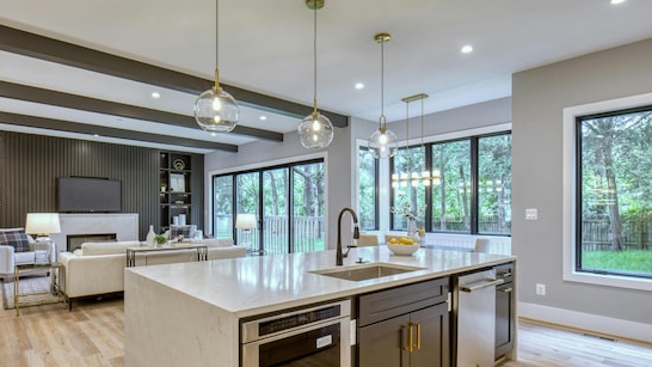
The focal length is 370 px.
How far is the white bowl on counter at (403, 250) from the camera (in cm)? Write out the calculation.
Opposite edges: (387, 246), (420, 247)
Real size ≈ 26.8 cm
Apparent size = √((420 - 387)² + (247 - 246)²) = 33 px
Depth = focal length × real size / apparent size = 370 × 26.8 / 33 = 300.5 cm
